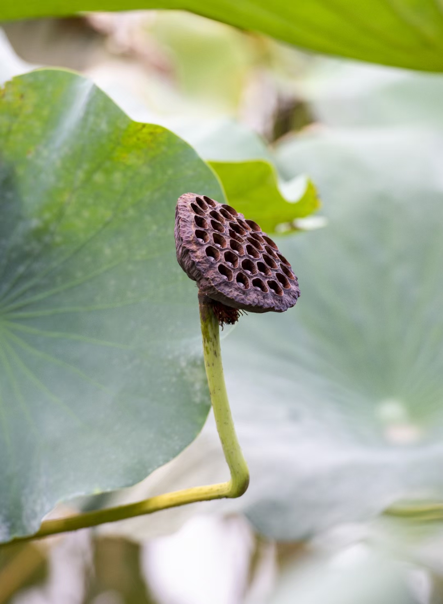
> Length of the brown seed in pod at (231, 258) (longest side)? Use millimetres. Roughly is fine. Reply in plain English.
Maybe 95 millimetres.
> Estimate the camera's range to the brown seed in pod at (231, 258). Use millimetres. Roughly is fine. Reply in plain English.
About 605 millimetres.
